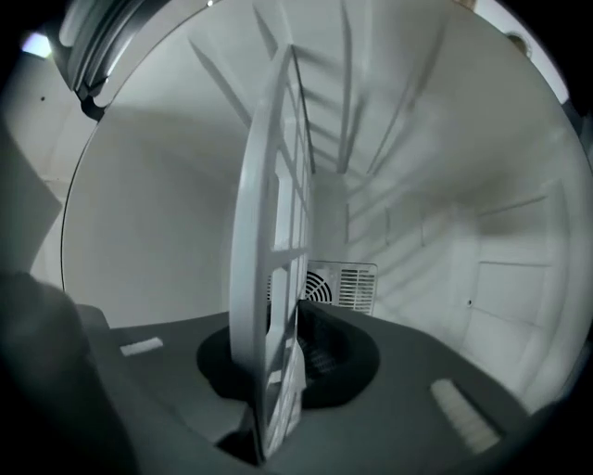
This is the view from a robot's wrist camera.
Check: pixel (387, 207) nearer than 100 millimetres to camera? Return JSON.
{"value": false}

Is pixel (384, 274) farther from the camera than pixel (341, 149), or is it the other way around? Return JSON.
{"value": "pixel (384, 274)"}

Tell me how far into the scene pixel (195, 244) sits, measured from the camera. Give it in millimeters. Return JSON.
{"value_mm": 164}

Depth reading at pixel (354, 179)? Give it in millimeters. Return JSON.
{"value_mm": 184}

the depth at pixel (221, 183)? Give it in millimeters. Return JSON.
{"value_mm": 198}

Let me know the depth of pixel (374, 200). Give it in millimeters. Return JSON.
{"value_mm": 178}

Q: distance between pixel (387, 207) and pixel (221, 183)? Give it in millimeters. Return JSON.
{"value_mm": 250}

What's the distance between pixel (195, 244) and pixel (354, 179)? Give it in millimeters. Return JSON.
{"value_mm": 238}

